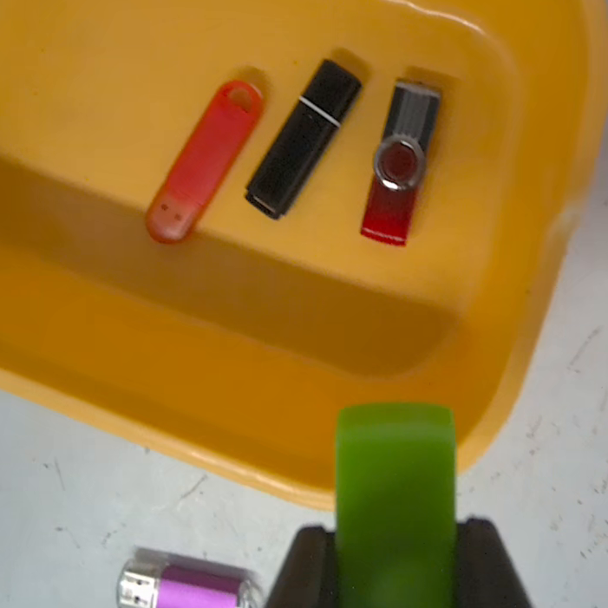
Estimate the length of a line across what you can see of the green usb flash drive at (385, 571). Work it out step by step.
True span ≈ 1.6 cm
Endpoints: (338, 571), (453, 571)
Span in the image = 453 - 338 = 115 px
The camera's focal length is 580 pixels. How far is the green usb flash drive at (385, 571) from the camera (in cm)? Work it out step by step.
Depth = focal length * true span / span in the image = 580 * 1.6 / 115 = 8.1 cm
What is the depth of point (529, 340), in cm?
15.0
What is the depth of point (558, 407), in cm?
21.4
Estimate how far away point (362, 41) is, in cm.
22.1
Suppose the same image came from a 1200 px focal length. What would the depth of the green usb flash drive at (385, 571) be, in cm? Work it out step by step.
Depth = focal length * true span / span in the image = 1200 * 1.6 / 115 = 16.7 cm
